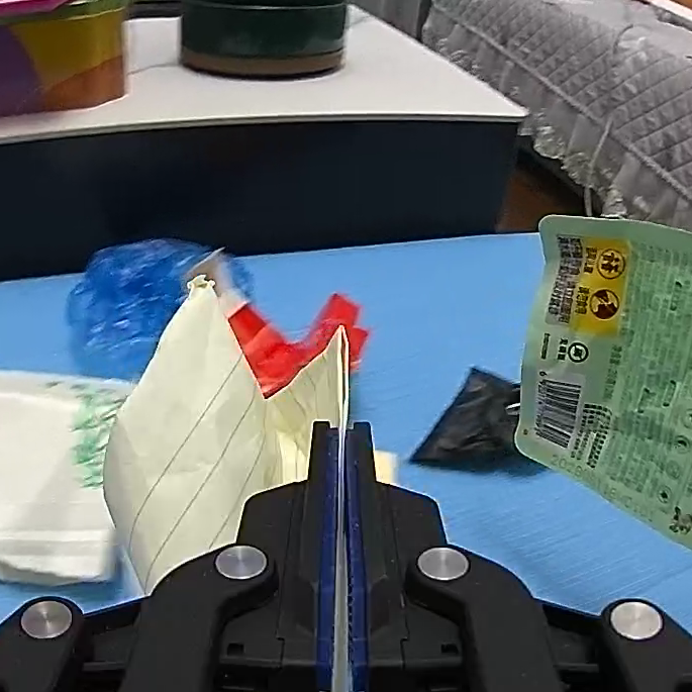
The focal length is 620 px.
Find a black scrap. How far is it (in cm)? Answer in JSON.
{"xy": [470, 435], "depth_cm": 29.2}
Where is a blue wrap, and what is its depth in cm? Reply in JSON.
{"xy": [131, 294], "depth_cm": 33.7}
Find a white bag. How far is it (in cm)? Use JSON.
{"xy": [20, 476], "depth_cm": 21.8}
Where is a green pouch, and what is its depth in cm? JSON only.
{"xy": [677, 395], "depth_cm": 17.1}
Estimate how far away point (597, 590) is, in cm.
23.8
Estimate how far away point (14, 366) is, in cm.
32.1
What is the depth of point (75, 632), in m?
0.062
